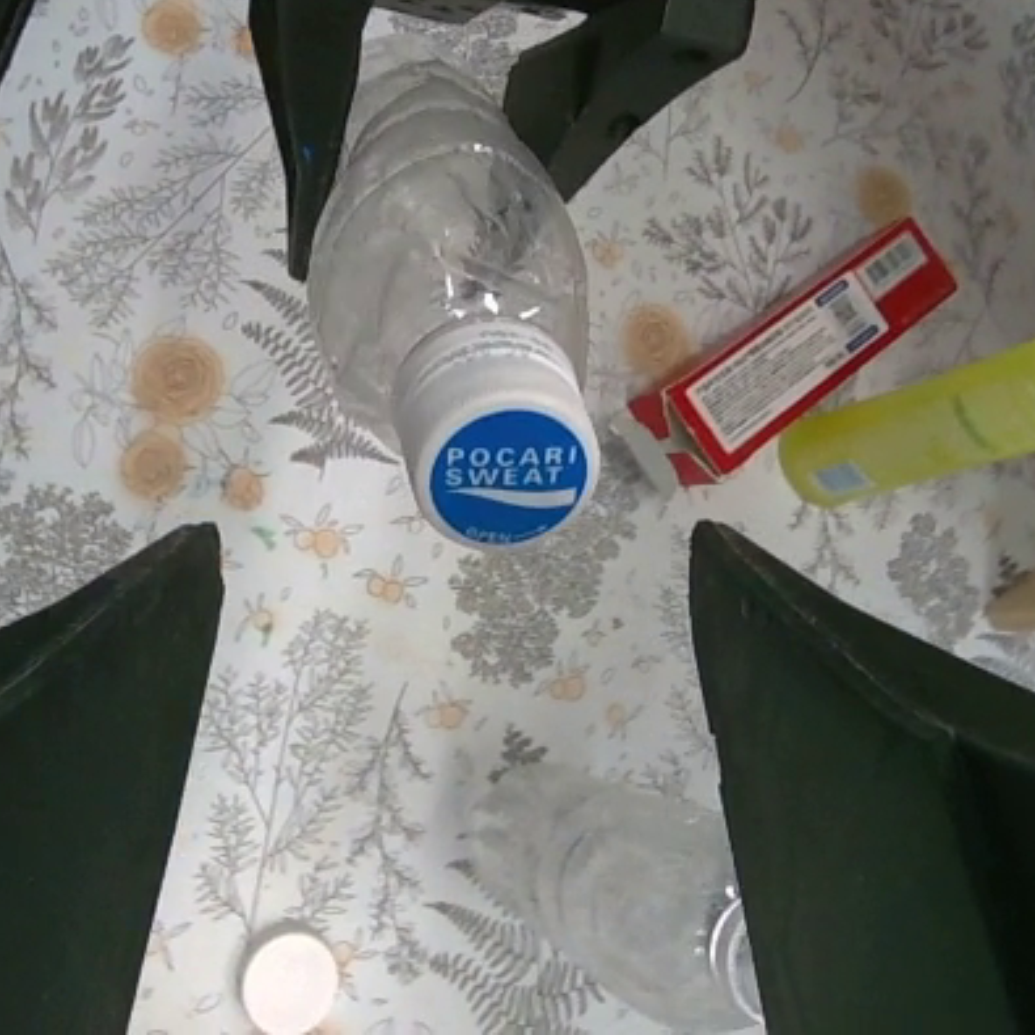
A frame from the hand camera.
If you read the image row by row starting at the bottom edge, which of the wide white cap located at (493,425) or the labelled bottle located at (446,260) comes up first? the wide white cap
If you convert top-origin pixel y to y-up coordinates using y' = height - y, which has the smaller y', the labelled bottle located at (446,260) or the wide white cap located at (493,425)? the wide white cap
